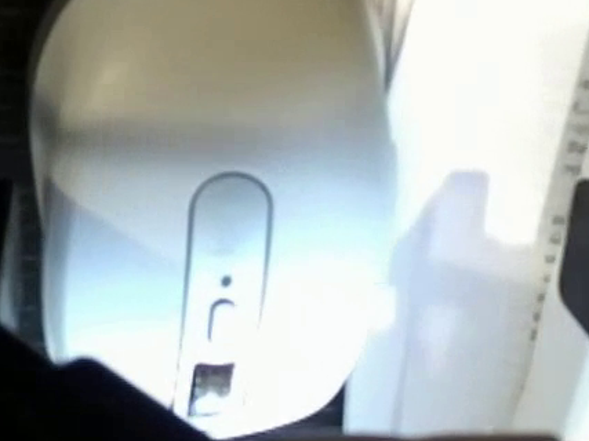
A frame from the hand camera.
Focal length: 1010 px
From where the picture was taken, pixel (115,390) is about 9.5 cm away.
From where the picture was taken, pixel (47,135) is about 16.0 cm away.
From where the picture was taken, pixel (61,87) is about 15.7 cm away.
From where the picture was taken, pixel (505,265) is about 21.1 cm away.
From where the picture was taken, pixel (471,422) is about 22.5 cm away.
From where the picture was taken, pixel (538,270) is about 21.3 cm away.
